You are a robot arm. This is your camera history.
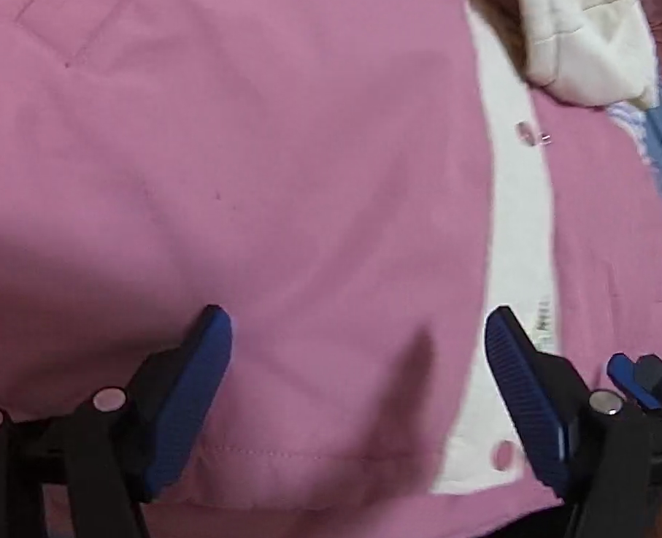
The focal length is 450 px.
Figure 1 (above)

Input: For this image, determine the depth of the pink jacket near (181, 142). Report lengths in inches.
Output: 4.5 inches
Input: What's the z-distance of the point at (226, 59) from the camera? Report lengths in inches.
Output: 5.0 inches
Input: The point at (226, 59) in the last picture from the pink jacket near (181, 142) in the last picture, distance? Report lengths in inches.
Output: 1.3 inches
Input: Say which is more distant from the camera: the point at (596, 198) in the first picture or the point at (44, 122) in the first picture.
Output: The point at (596, 198) in the first picture
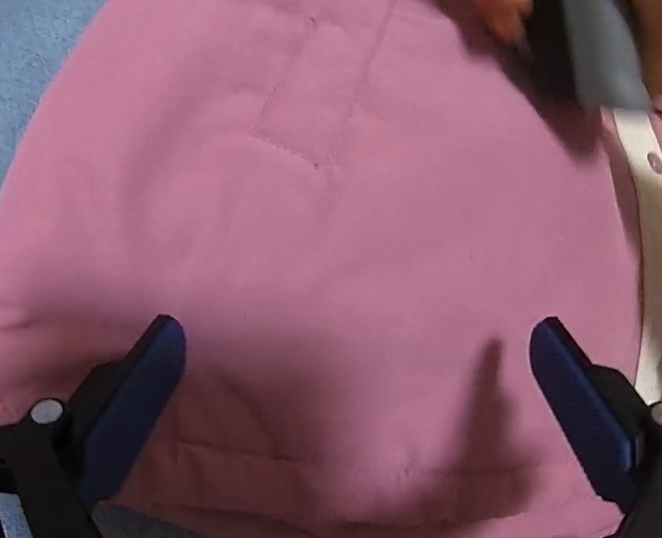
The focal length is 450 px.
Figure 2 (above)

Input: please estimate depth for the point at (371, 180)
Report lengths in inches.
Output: 5.3 inches
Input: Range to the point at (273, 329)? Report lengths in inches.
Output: 4.6 inches
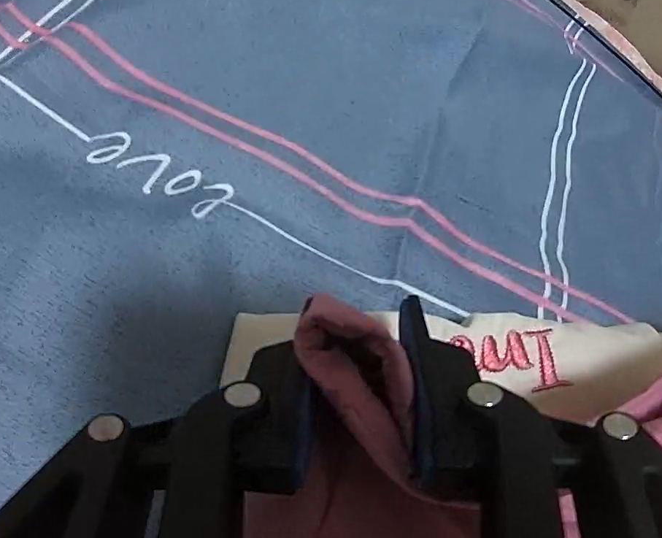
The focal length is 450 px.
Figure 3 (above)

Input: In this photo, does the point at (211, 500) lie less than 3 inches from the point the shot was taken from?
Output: Yes
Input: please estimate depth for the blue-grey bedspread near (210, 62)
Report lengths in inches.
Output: 8.4 inches
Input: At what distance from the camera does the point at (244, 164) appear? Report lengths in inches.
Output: 7.8 inches
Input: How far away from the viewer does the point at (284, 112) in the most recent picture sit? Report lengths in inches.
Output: 8.6 inches
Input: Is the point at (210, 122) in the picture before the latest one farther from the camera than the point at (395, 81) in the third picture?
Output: No
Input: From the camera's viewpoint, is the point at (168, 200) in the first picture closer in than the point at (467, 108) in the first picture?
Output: Yes
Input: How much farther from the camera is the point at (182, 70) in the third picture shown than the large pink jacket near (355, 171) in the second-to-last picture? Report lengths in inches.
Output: 2.7 inches
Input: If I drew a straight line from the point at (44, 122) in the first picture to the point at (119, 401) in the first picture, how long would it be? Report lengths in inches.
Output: 2.8 inches
